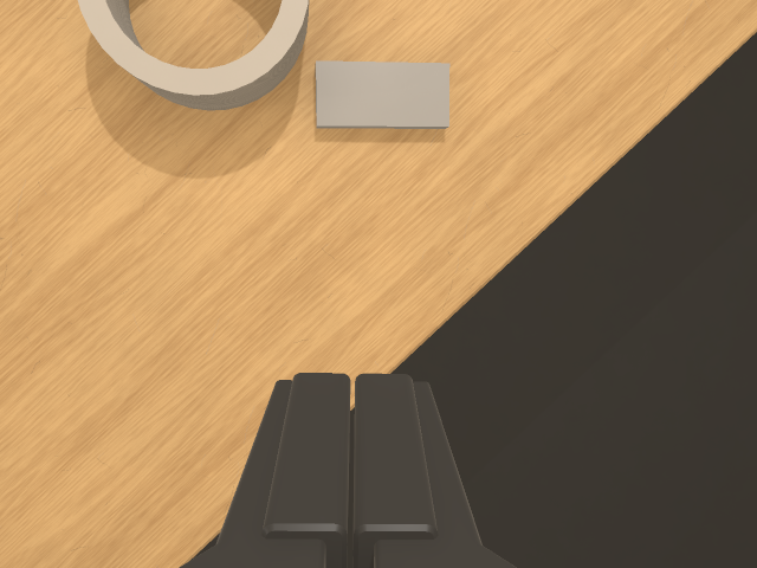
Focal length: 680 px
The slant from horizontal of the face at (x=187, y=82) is 0°.
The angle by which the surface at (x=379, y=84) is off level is 0°.
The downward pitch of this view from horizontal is 81°.
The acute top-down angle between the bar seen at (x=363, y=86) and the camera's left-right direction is 0°.
